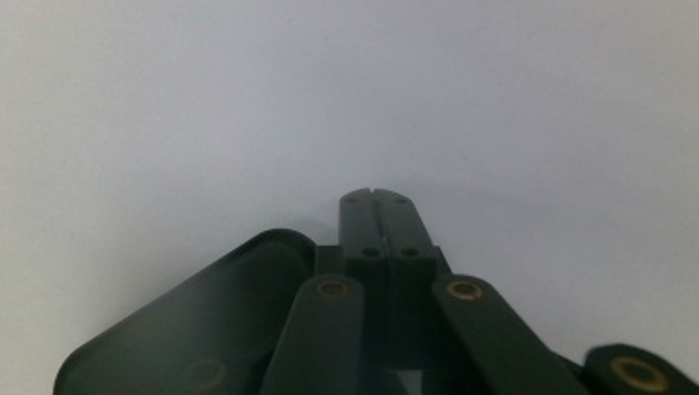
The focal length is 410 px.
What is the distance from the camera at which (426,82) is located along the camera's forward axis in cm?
11.8

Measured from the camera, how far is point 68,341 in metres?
0.111

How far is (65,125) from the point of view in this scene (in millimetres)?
123

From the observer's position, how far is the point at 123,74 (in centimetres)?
12.5

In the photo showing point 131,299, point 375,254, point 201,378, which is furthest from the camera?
point 131,299

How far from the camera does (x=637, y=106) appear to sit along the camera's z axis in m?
0.113

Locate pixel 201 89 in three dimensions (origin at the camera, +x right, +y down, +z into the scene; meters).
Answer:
(-0.045, -0.033, 0.122)

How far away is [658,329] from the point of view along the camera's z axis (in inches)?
4.08

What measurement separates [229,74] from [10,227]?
3.14 inches

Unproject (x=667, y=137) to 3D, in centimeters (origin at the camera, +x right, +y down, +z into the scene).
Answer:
(8.5, -1.6, 11.2)

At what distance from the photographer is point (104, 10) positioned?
12.9 cm

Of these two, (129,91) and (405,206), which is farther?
(129,91)

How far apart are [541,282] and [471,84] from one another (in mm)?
57

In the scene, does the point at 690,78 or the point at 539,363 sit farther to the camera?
the point at 690,78

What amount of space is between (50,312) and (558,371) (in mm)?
128

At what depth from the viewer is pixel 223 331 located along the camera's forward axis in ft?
0.281

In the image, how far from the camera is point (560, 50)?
11.7cm

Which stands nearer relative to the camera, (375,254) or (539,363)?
(539,363)

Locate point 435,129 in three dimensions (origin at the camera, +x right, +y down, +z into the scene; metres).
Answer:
(0.024, -0.019, 0.116)

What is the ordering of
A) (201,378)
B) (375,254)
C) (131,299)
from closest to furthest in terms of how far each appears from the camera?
1. (201,378)
2. (375,254)
3. (131,299)

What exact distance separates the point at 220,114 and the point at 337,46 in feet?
0.132

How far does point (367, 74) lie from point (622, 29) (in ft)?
0.238
